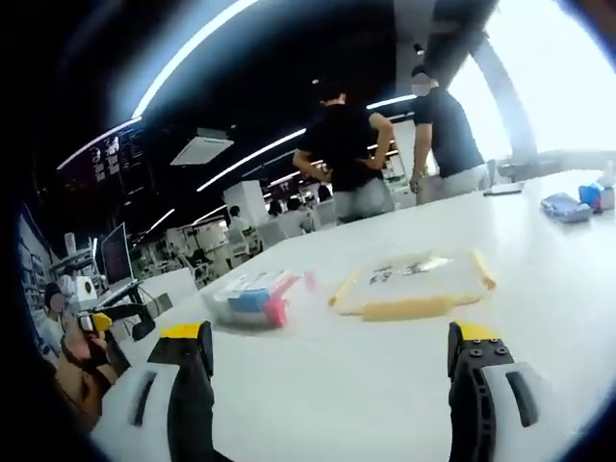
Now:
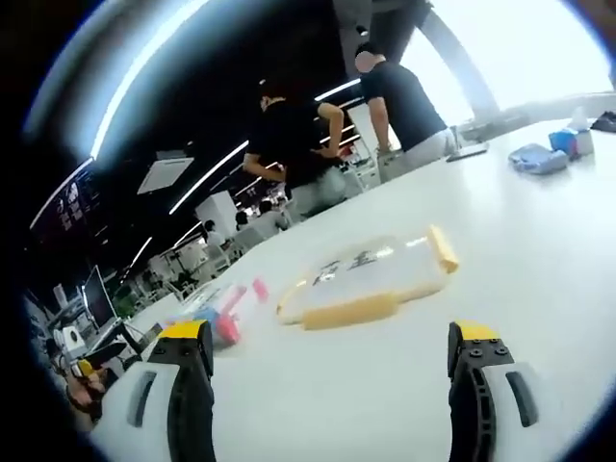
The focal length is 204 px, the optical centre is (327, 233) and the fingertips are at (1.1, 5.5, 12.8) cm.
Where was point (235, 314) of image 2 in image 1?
[286, 298]
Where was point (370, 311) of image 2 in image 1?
[424, 311]
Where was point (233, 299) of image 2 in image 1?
[284, 285]
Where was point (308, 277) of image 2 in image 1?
[361, 276]
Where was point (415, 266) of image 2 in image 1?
[461, 280]
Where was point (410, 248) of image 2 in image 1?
[455, 265]
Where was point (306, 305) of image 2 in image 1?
[362, 300]
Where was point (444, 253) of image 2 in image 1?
[485, 272]
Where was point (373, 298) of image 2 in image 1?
[429, 300]
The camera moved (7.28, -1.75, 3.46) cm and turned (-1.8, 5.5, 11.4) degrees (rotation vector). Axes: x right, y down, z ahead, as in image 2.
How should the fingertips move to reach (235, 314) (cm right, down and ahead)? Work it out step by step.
Same point in image 1: (286, 298)
Lens distortion: too large to triangulate
Depth by eye ≈ 30.0 cm
Right of the camera ≈ -15.5 cm
Down from the camera ≈ 13.7 cm
From the fingertips = (right, down, depth) - fingertips = (-15.5, 13.7, 30.0) - (1.1, 5.5, 12.8) = (-16.6, 8.2, 17.2) cm
Would the fingertips close on that exact spot? no
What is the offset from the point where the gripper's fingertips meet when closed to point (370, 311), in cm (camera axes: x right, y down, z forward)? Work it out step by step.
Same point in image 1: (424, 311)
Lens distortion: too large to triangulate
Depth by eye ≈ 20.7 cm
Right of the camera ≈ 4.7 cm
Down from the camera ≈ 8.5 cm
From the fingertips = (right, down, depth) - fingertips = (4.7, 8.5, 20.7) - (1.1, 5.5, 12.8) = (3.6, 3.0, 7.9) cm
Would the fingertips close on that exact spot? no
